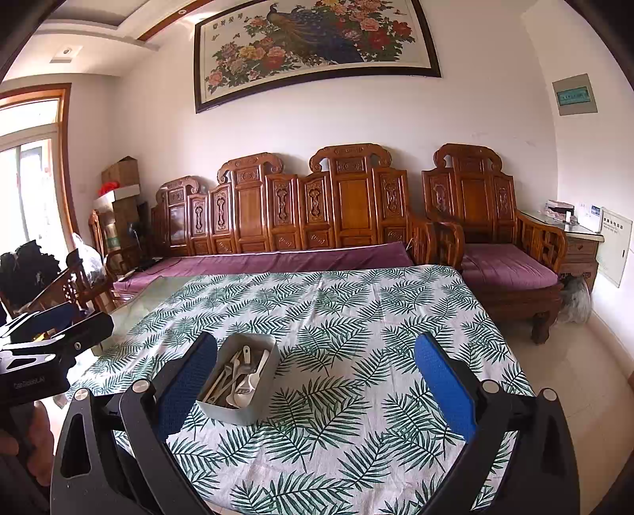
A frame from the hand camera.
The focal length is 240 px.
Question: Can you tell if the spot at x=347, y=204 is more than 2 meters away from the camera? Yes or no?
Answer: no

